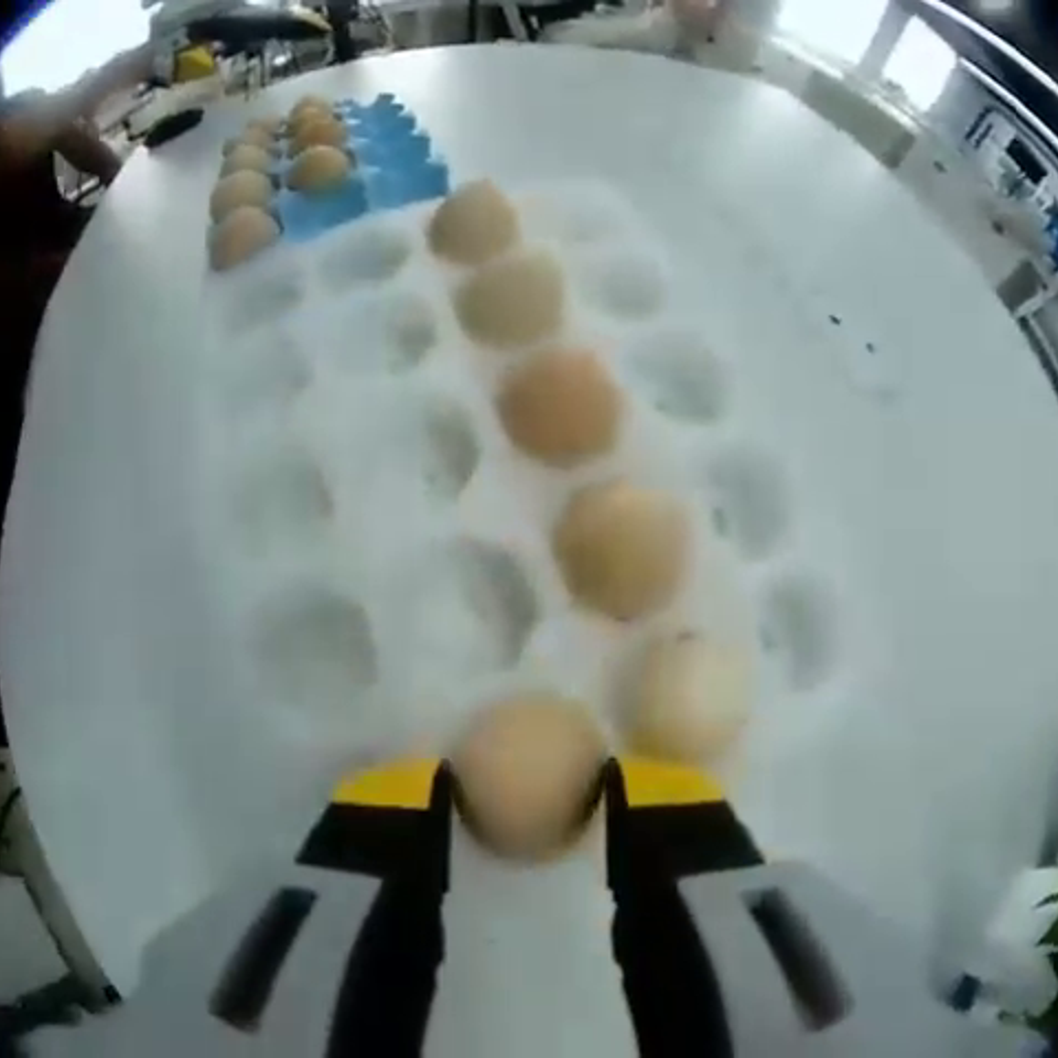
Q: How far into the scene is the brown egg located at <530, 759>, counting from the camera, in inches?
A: The distance between the lens and the brown egg located at <530, 759> is 3.9 inches.
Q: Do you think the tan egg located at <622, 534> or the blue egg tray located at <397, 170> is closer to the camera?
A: From the camera's viewpoint, the closer of the tan egg located at <622, 534> and the blue egg tray located at <397, 170> is the tan egg.
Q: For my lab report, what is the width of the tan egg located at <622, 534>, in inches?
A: The tan egg located at <622, 534> has a width of 1.6 inches.
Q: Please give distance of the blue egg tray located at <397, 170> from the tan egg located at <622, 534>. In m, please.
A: From the blue egg tray located at <397, 170> to the tan egg located at <622, 534> it is 0.257 meters.
